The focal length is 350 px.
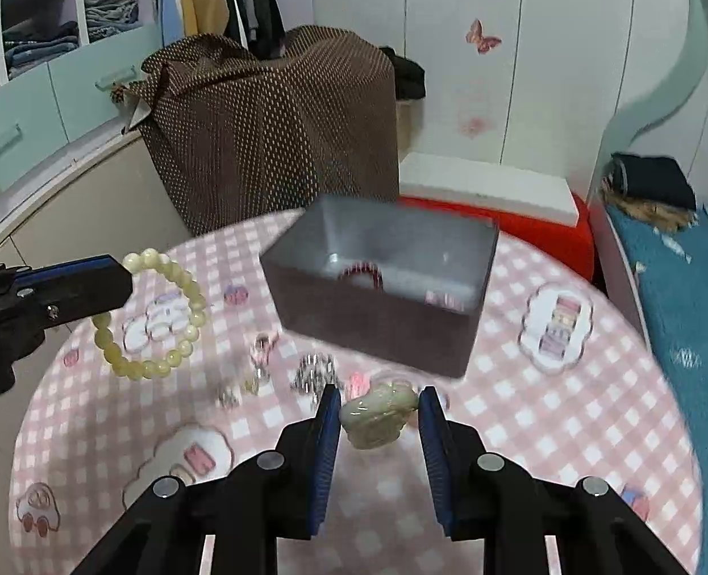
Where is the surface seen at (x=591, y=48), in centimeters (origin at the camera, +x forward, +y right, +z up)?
(77.5, 78.2, 84.2)

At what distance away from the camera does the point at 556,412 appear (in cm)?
19.1

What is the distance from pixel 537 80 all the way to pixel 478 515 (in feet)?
4.38

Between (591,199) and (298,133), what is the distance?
1119mm

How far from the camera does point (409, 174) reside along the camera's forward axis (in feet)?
3.80

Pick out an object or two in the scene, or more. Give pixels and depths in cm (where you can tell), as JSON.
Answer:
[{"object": "pale green jade pendant", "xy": [379, 412], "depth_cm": 11.8}, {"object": "round pink checked table", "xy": [550, 438], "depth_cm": 17.9}, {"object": "red bead bracelet", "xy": [361, 270]}, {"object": "box", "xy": [379, 314], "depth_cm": 20.6}]

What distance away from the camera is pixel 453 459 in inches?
3.10

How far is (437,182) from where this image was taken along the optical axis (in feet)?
3.61

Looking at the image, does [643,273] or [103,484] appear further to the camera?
[643,273]

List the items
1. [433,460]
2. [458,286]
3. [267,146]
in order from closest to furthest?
[433,460] < [458,286] < [267,146]

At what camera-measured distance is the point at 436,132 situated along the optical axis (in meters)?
1.24

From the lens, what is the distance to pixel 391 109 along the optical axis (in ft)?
2.96

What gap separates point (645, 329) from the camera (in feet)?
1.90

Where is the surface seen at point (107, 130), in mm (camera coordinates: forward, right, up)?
(696, -665, 427)

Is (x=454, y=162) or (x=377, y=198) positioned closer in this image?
(x=377, y=198)

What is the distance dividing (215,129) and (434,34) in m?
0.85

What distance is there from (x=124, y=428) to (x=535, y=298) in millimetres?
347

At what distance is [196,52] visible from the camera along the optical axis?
2.511ft
